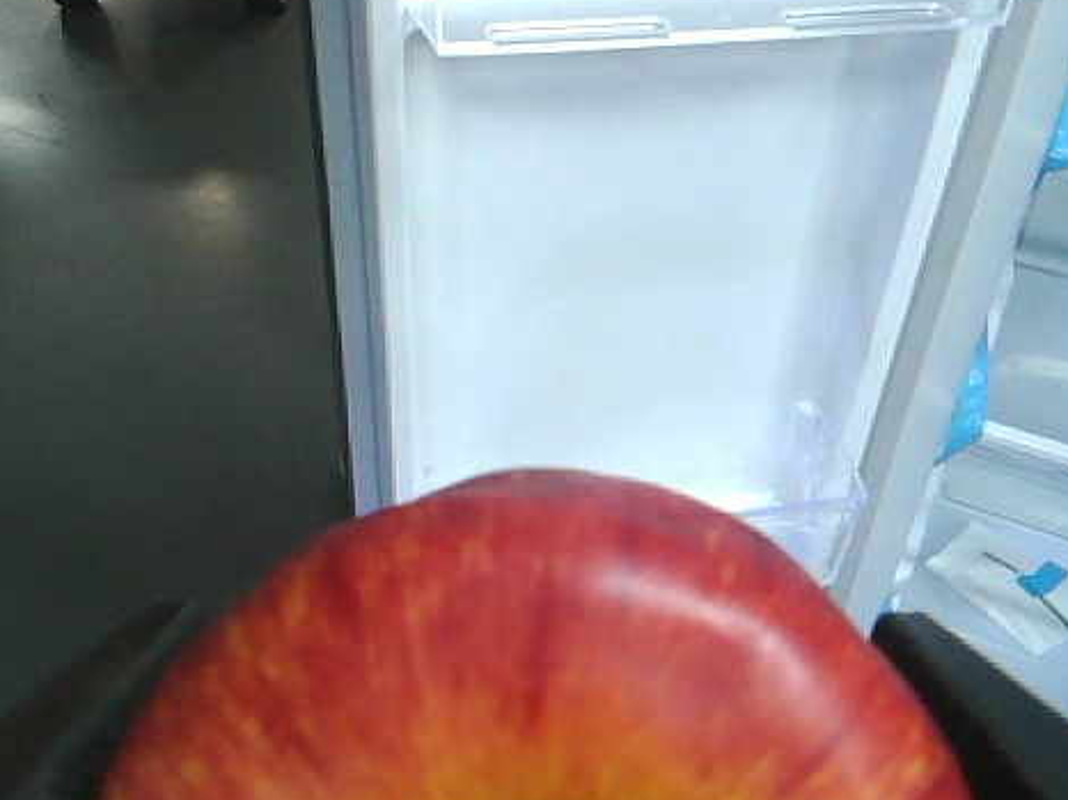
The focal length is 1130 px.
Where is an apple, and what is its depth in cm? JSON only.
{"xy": [539, 734], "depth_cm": 8.2}
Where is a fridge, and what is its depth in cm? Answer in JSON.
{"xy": [734, 202], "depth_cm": 64.9}
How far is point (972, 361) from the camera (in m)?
0.915
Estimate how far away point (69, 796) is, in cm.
8.1
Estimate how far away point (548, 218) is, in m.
0.624
